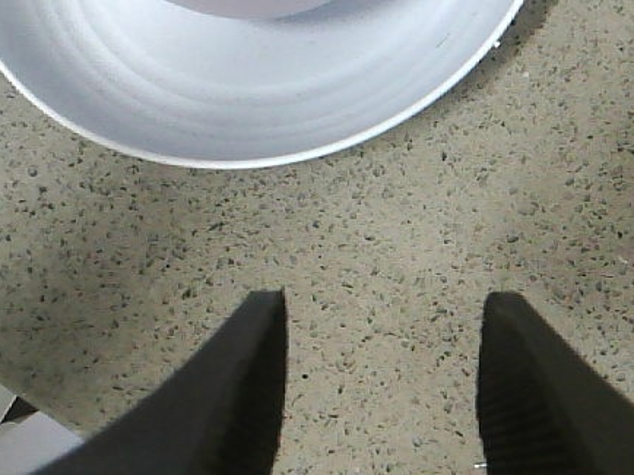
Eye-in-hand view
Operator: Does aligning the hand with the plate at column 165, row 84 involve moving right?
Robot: No.
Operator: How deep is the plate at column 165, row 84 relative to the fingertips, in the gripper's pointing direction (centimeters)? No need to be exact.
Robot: Approx. 16cm.
